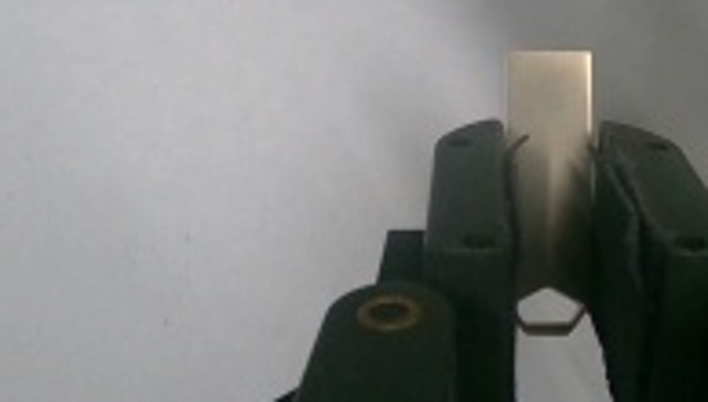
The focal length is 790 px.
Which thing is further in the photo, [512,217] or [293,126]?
[293,126]

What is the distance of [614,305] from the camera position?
86mm

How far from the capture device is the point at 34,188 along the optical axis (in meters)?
0.153

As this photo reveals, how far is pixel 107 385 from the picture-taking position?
145 millimetres

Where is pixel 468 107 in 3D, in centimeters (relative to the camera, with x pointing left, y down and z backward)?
(-2.1, -1.7, -14.2)

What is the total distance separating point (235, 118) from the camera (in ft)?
0.488

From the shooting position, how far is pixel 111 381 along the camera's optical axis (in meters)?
0.145

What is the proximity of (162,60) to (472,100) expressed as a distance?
5.8 cm

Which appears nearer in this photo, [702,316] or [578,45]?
[702,316]

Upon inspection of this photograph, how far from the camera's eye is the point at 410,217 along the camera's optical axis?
14.0 cm

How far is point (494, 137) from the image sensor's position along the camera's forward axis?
9.8 cm

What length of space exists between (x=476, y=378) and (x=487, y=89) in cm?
7.5

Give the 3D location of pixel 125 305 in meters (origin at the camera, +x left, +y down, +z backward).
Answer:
(0.039, 0.018, -0.147)

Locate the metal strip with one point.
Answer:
(549, 107)

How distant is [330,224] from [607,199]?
0.062m

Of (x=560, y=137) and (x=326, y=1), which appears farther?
(x=326, y=1)

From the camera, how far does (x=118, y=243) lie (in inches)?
5.86

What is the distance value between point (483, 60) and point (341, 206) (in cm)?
3.7
